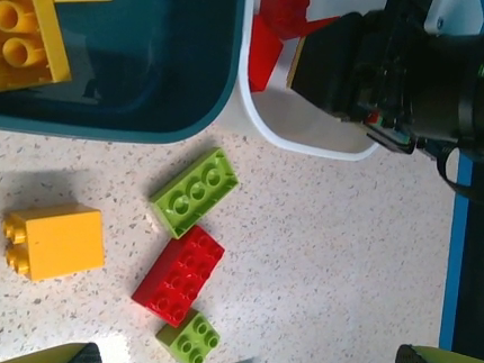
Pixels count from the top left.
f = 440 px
Operator: Across the image, toward the orange brick at pixel (56, 241), which way does the red brick at pixel (177, 273) need to go? Left or right?
[A] right
[B] left
Robot: B
Operator: Does the orange brick at pixel (56, 241) span less than 5 cm in width?
[A] Yes
[B] No
Robot: A
